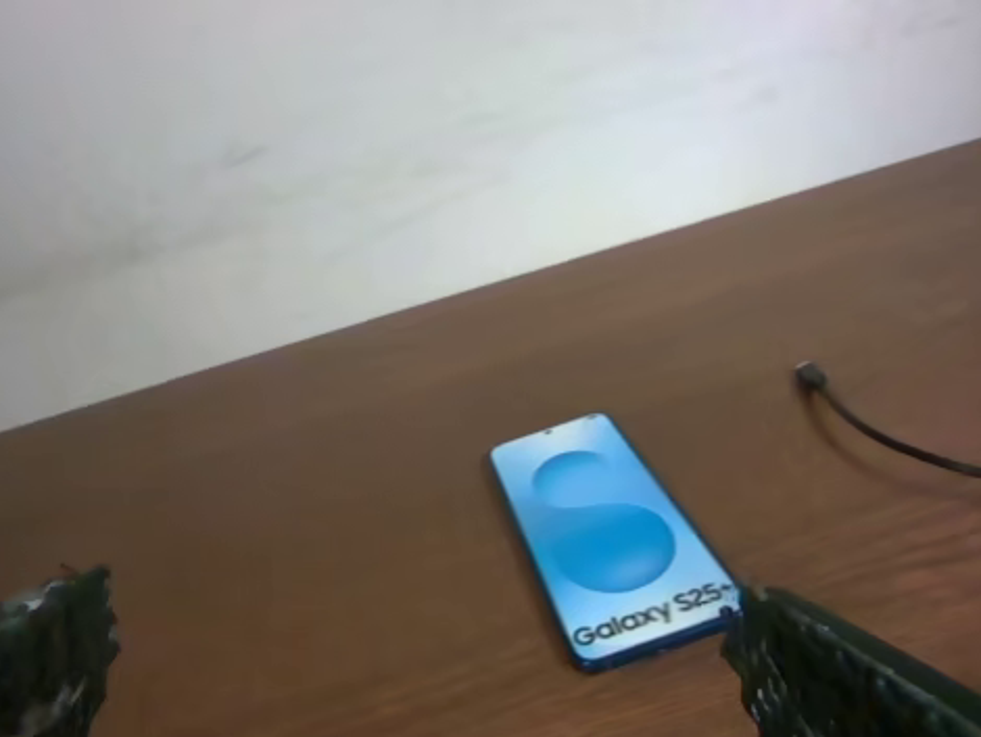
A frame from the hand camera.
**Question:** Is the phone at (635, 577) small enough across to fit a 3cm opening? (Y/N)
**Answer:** N

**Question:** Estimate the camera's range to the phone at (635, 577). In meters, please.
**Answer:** 0.300m

